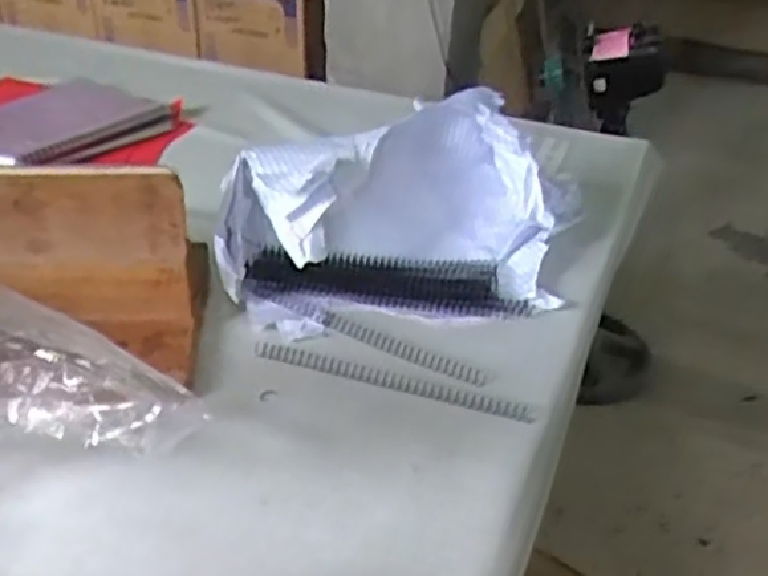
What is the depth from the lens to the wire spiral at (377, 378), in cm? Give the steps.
Opposite edges: (254, 346), (535, 415)
Actual size parallel to the image plane ≈ 21.8 cm
Size in the image = √((535 - 254)² + (415 - 346)²) = 289 px
Focal length ≈ 850 px
Distance from the camera = focal length · actual size / size in the image = 850 · 21.8 / 289 = 64.1 cm
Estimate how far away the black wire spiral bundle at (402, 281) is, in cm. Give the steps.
Opposite edges: (257, 286), (525, 303)
Actual size parallel to the image plane ≈ 23.4 cm
Size in the image = √((525 - 257)² + (303 - 286)²) = 269 px
Distance from the camera = focal length · actual size / size in the image = 850 · 23.4 / 269 = 73.9 cm
